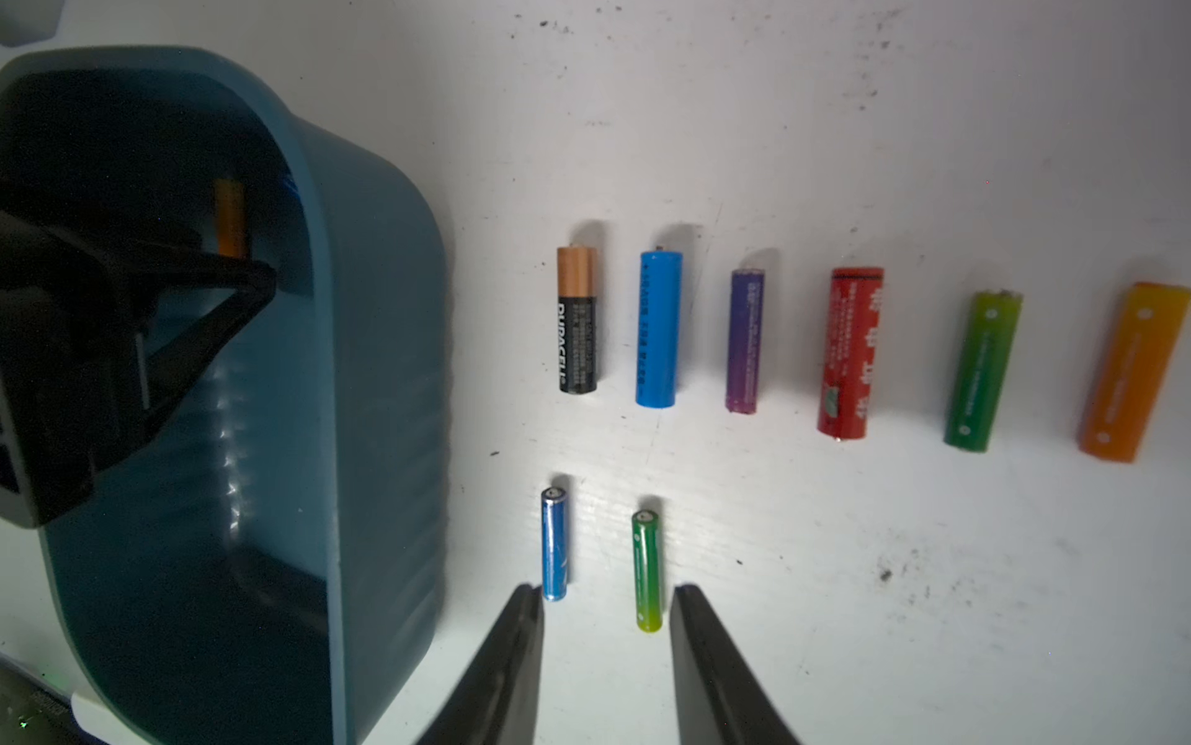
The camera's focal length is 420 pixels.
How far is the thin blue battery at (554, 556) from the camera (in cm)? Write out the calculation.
Physical size ≈ 4.5 cm
Endpoints: (554, 487), (555, 600)
Size in the image = √((555 - 554)² + (600 - 487)²) = 113 px
Distance from the camera = focal length × physical size / size in the image = 420 × 4.5 / 113 = 16.7 cm
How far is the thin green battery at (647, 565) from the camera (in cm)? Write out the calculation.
Physical size ≈ 4.6 cm
Endpoints: (645, 509), (650, 632)
Size in the image = √((650 - 645)² + (632 - 509)²) = 123 px
Distance from the camera = focal length × physical size / size in the image = 420 × 4.6 / 123 = 15.7 cm
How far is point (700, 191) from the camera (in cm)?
13.7
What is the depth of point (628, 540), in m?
0.166
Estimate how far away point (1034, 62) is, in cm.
10.8
